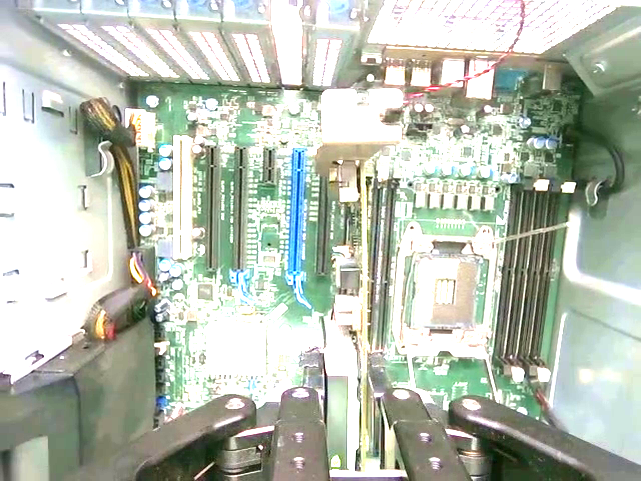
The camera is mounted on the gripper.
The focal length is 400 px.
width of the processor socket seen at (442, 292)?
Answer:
3.0 inches
